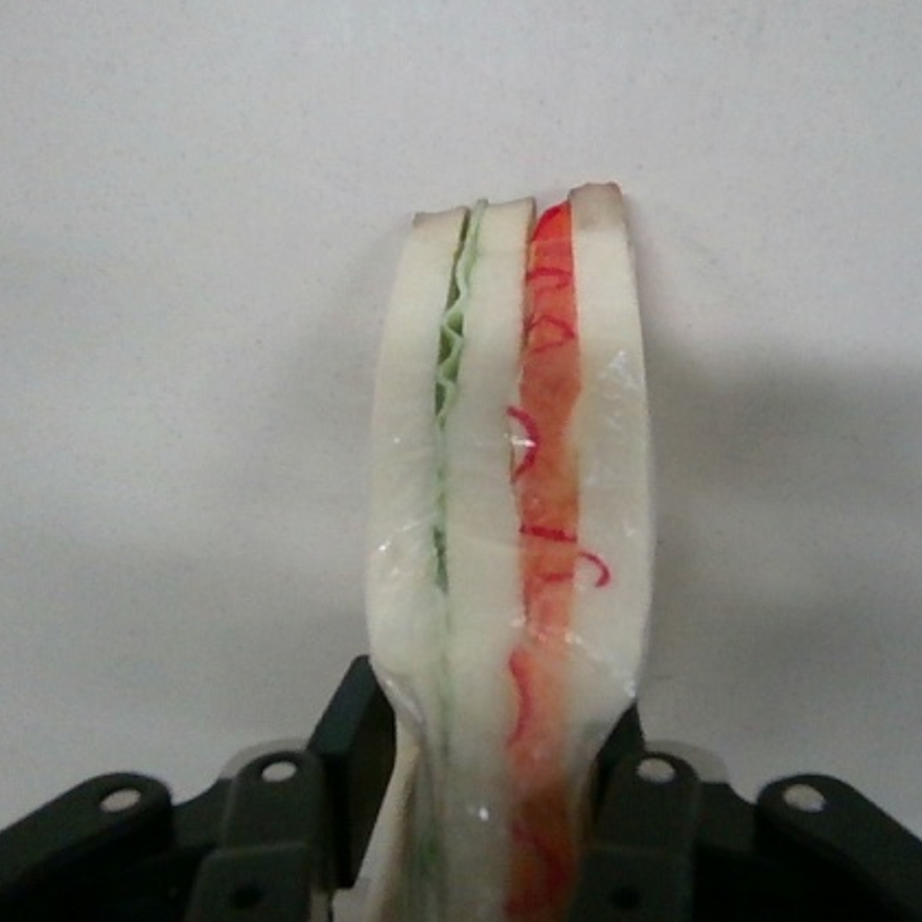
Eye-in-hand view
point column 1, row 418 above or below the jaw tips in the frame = above
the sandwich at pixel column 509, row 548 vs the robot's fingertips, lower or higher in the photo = higher
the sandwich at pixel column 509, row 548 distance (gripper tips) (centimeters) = 4.4
